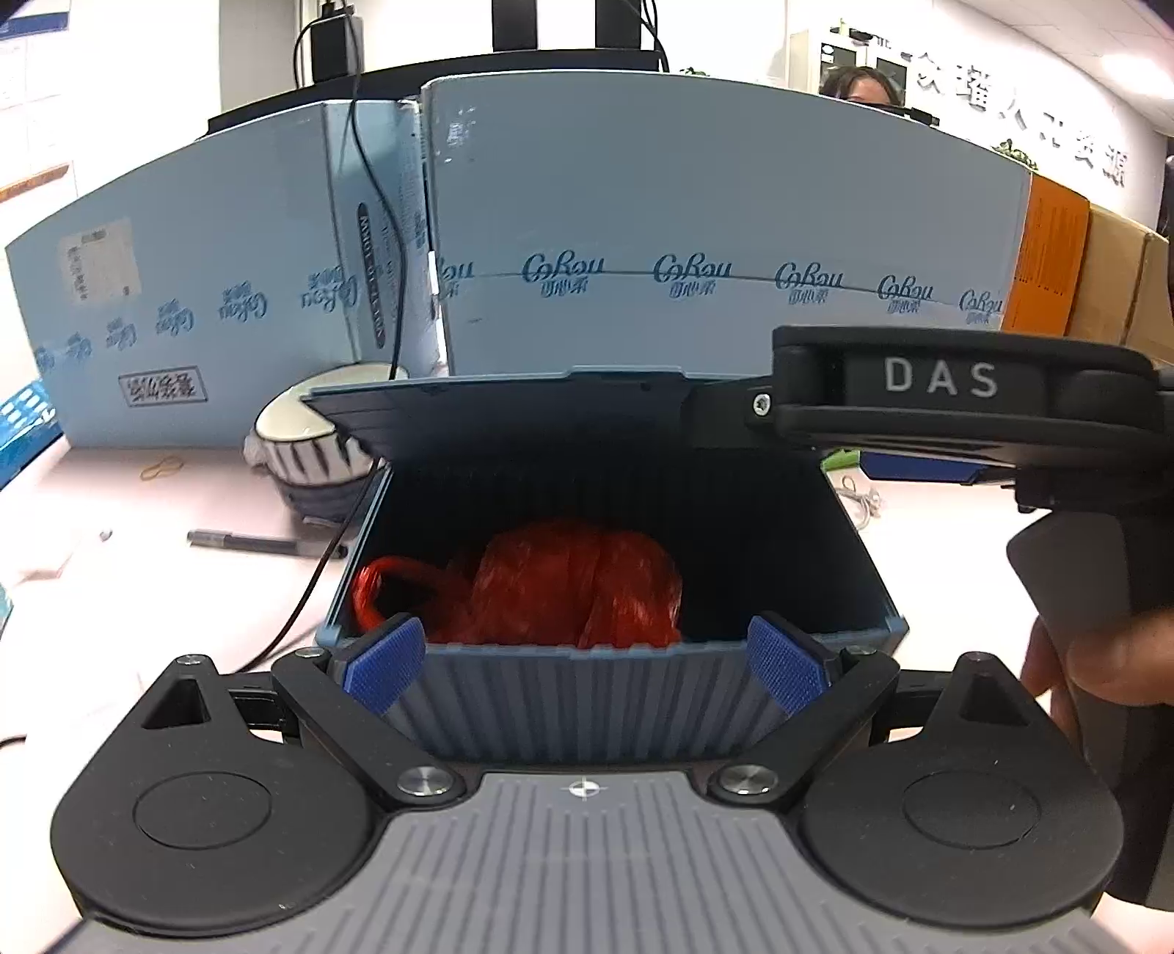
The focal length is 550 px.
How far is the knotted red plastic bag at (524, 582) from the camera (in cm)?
22.3
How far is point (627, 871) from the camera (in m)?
0.047
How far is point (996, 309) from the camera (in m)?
0.363
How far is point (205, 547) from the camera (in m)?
0.339
